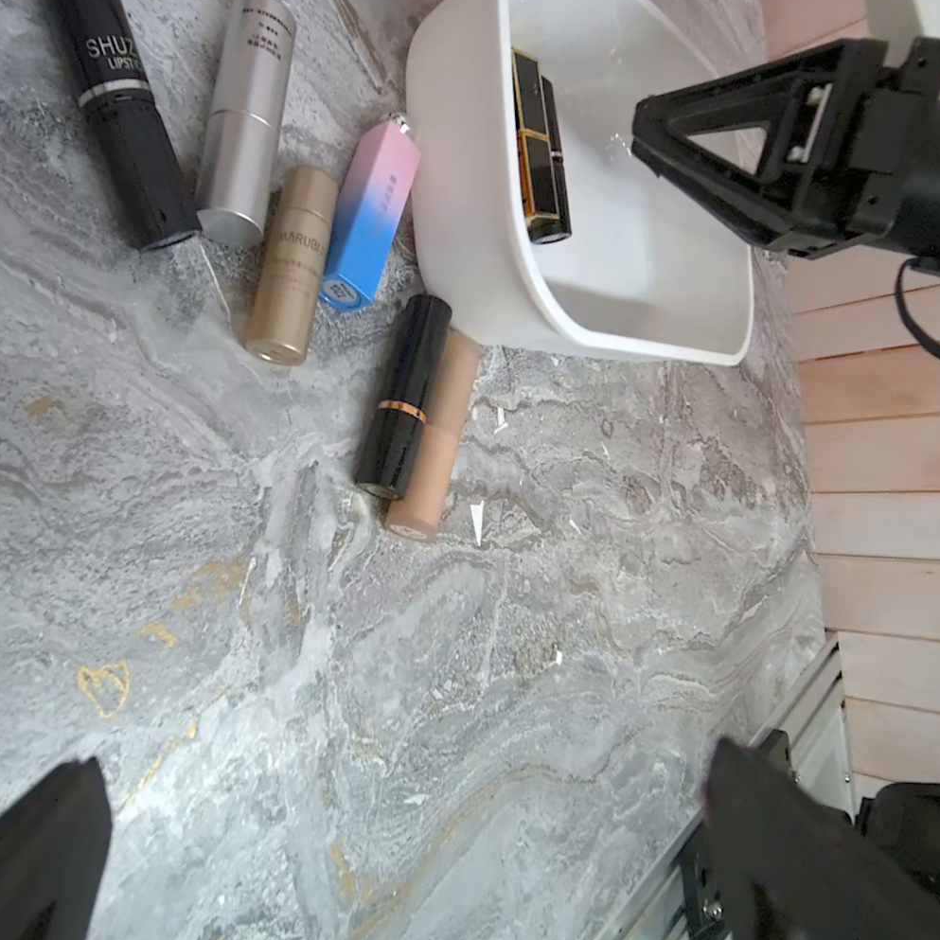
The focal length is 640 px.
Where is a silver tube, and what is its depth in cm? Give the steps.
Location: (260, 32)
Endpoints: (210, 113), (281, 124)
Size in pixels = sqrt((281 - 210)^2 + (124 - 113)^2) = 72 px
Real size ≈ 2.2 cm
Distance = focal length * real size / size in pixels = 640 * 2.2 / 72 = 19.6 cm
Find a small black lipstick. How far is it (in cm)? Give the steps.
Location: (121, 115)
Endpoints: (78, 104), (148, 79)
Size in pixels = sqrt((148 - 78)^2 + (104 - 79)^2) = 74 px
Real size ≈ 2.0 cm
Distance = focal length * real size / size in pixels = 640 * 2.0 / 74 = 17.3 cm
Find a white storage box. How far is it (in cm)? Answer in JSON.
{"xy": [639, 289], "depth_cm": 40.2}
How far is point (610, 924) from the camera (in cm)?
34.1
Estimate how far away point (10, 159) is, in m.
0.17
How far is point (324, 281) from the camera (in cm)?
22.8
